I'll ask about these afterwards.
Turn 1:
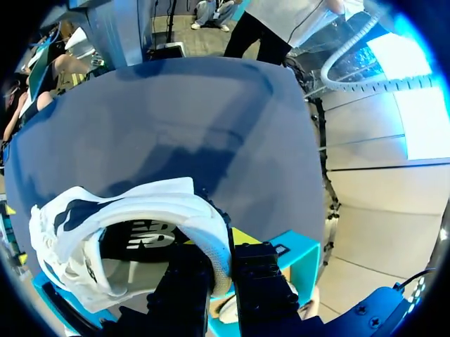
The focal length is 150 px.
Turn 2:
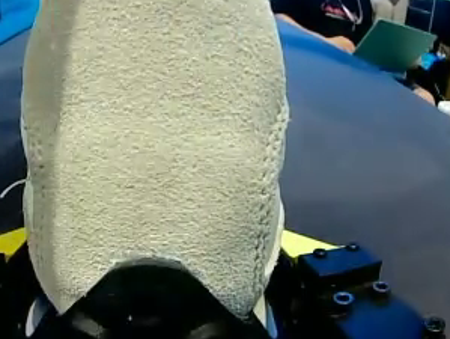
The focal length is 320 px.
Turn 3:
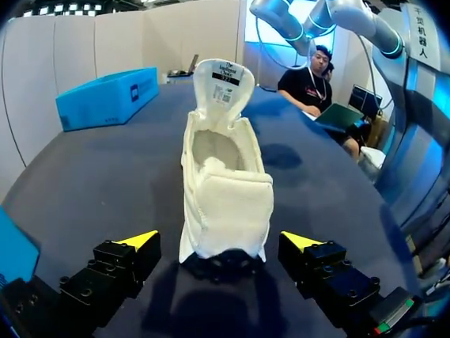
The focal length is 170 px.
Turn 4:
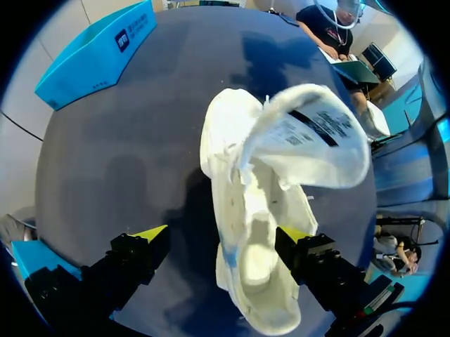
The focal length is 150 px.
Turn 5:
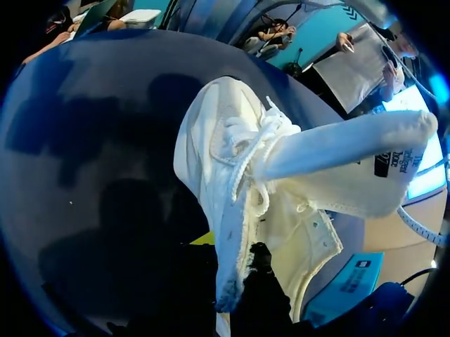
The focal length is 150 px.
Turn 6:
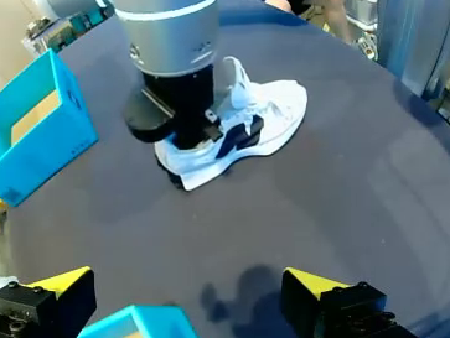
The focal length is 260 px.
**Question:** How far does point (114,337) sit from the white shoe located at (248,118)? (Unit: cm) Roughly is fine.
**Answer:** 39

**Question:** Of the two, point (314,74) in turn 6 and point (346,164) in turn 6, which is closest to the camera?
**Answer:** point (346,164) in turn 6

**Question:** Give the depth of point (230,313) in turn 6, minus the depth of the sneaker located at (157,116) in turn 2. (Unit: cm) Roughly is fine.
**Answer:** 27

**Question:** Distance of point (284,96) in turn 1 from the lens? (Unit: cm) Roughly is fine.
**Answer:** 48

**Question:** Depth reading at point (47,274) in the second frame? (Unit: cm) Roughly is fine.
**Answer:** 7

